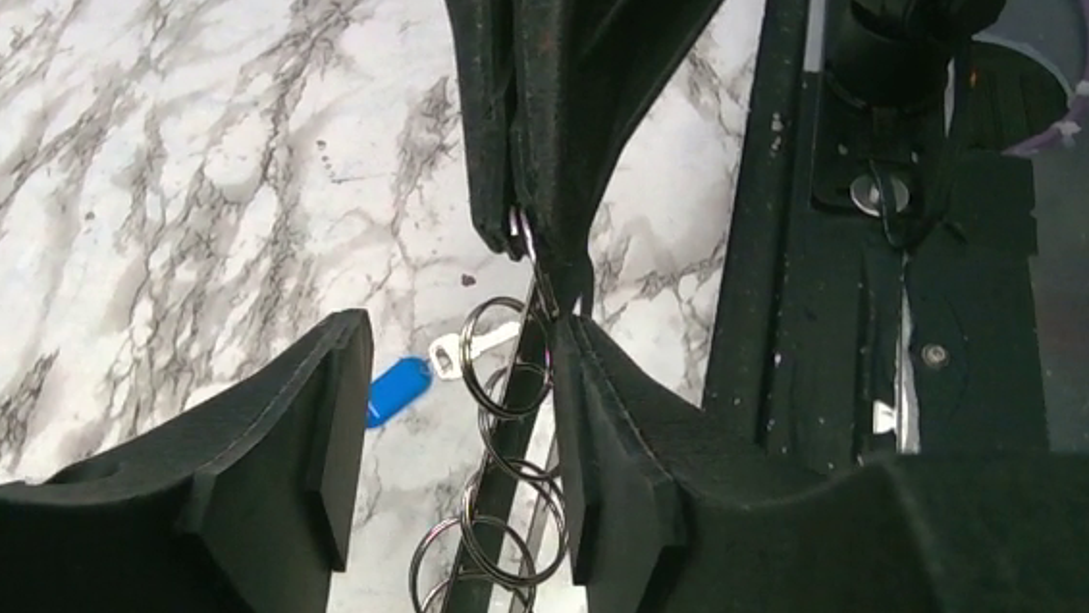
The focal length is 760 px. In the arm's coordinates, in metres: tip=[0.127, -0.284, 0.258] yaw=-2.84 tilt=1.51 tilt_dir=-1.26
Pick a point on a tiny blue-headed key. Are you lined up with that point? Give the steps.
Tiny blue-headed key: pixel (407, 376)
Where the gripper would land, going straight down: (565, 590)
Error right in the picture ≈ -0.078 m
Error up in the picture ≈ 0.108 m
Picture right, in the arm's axes = (cos(yaw), sin(yaw)) = (cos(-2.84), sin(-2.84)) = (-0.955, -0.297)
Picture up, in the arm's axes = (-sin(yaw), cos(yaw)) = (0.297, -0.955)
Move = error right * picture right + error up * picture up = -0.078 * (-0.955, -0.297) + 0.108 * (0.297, -0.955) = (0.107, -0.080) m
New position = tip + move = (0.127, -0.284) + (0.107, -0.080) = (0.234, -0.364) m
Distance to move = sqrt(0.107^2 + (-0.080)^2) = 0.134 m
Lined up (within 0.02 m)? 0.134 >= 0.02, so no
